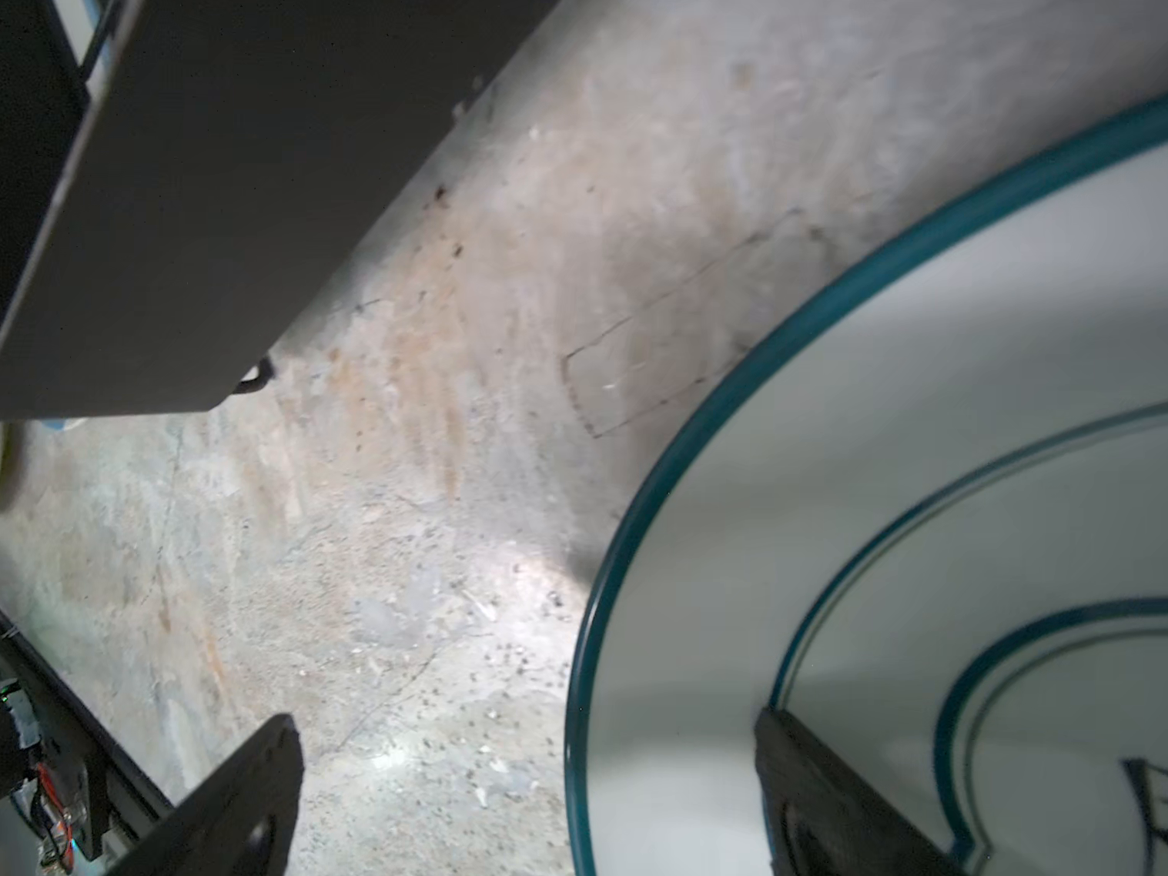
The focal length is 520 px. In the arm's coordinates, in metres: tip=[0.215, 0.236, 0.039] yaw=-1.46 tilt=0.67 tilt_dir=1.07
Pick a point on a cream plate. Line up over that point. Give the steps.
Cream plate: at (927, 543)
Spot straight below the gripper: (595, 662)
Offset right in the image ~ 0.060 m
Offset up in the image ~ 0.038 m
Image right, in the arm's axes = (cos(yaw), sin(yaw)) = (cos(-1.46), sin(-1.46)) = (0.111, -0.994)
Image up, in the arm's axes = (-sin(yaw), cos(yaw)) = (0.994, 0.111)
Move = offset right * image right + offset up * image up = 0.060 * (0.111, -0.994) + 0.038 * (0.994, 0.111) = (0.044, -0.055) m
Goal = tip + move = (0.215, 0.236) + (0.044, -0.055) = (0.259, 0.181) m
Length of the move = sqrt(0.044**2 + (-0.055)**2) = 0.070 m
Lined up already (within 0.02 m)? 0.070 >= 0.02, so no
